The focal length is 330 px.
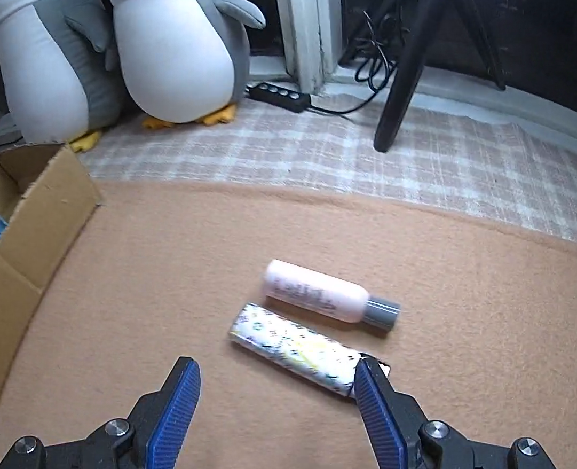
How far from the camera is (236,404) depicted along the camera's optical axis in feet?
0.481

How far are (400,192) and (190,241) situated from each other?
15.0cm

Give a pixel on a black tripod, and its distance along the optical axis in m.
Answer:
(413, 41), 0.202 m

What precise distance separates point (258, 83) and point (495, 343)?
337mm

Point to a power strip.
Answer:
(280,95)

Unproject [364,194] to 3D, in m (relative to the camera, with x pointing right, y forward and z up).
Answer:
(0.053, 0.227, 0.029)

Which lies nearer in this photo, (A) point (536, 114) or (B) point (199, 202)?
(B) point (199, 202)

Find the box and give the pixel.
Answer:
[8, 282]

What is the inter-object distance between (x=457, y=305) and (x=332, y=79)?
0.266 m

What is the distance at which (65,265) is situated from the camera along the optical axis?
21.5 centimetres

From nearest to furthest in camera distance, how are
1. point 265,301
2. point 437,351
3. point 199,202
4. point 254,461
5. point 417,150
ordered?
point 254,461, point 437,351, point 265,301, point 199,202, point 417,150

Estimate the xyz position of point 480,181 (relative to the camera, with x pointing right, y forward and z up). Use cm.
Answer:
(15.3, 23.0, 4.7)

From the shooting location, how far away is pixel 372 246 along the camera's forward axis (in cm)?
19.7

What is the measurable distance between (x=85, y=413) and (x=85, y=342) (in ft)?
0.155

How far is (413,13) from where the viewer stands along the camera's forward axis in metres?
0.210

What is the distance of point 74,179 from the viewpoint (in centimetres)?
21.7

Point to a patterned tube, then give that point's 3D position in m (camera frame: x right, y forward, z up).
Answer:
(299, 349), at (0.005, 0.152, -0.055)

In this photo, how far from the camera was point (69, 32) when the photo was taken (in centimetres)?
24.4

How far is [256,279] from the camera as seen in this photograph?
191mm

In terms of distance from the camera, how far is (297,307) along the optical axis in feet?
0.574

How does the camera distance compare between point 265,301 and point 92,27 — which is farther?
point 92,27

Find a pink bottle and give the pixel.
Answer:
[323, 295]
